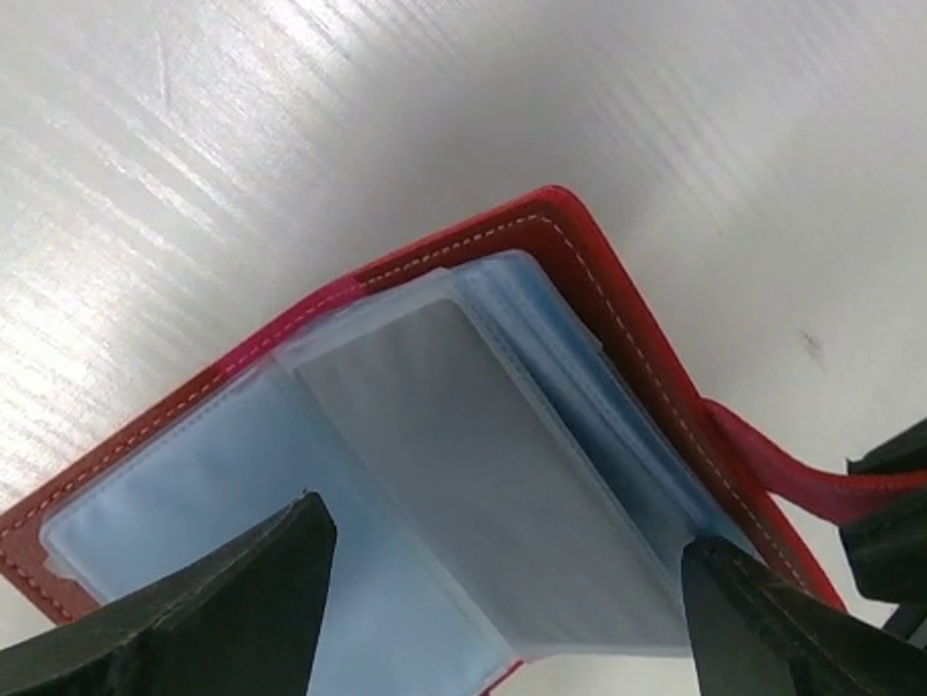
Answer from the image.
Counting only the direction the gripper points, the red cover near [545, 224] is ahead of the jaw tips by 0.7 inches.
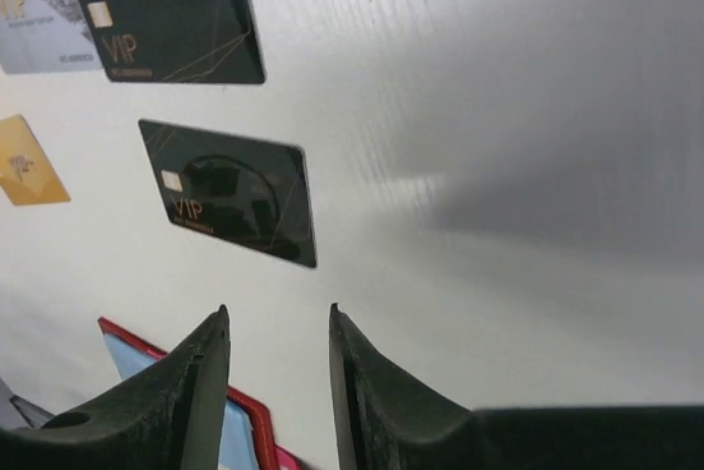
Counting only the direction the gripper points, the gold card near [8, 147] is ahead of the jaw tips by 6.4 inches.
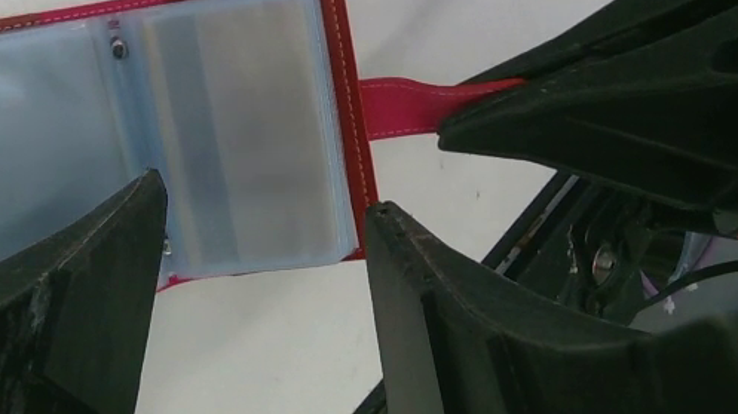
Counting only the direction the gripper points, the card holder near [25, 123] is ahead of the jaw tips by 1.4 inches.
